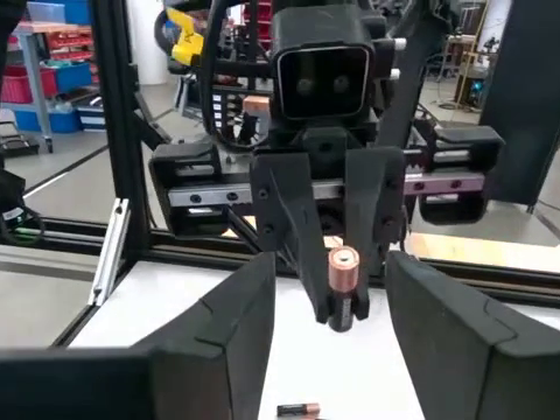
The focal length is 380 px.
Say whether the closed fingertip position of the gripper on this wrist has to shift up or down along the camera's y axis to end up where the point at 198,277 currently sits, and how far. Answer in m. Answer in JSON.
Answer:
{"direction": "down", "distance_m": 0.085}

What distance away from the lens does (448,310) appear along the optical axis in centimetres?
7.0

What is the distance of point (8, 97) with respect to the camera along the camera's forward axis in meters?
3.242

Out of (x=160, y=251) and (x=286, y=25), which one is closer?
(x=286, y=25)

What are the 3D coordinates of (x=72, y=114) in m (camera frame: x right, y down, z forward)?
(-1.918, -0.883, 3.551)

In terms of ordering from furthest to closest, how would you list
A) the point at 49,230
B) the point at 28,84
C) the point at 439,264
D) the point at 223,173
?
the point at 28,84 → the point at 49,230 → the point at 439,264 → the point at 223,173

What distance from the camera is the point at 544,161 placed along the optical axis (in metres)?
2.661

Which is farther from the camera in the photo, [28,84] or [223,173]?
[28,84]

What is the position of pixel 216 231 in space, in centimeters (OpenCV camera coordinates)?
(-3.8, 1.3, 23.1)

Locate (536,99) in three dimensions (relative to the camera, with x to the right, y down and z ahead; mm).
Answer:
(1782, -767, 2530)

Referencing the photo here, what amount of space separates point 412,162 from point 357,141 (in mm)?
34

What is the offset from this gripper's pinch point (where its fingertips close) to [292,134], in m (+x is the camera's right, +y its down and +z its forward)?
(-0.008, -0.059, 0.095)

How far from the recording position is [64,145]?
11.227 feet

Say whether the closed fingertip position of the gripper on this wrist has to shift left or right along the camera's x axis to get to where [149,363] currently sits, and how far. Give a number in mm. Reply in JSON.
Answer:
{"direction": "left", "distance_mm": 27}

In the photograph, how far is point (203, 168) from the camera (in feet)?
0.684

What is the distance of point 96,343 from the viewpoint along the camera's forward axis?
0.458 m

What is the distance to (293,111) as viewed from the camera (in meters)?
0.200

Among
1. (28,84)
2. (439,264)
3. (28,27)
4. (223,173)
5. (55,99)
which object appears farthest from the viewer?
(55,99)

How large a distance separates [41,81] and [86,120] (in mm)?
525

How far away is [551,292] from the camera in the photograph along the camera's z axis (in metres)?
0.558

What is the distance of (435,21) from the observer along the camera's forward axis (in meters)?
0.424

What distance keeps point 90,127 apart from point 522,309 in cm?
401.2

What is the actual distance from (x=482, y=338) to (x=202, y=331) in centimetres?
4.6

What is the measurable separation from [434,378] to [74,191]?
2.935 m

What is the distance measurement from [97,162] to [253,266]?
3.405 m

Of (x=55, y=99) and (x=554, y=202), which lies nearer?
(x=554, y=202)

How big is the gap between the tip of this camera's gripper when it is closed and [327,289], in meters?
0.046
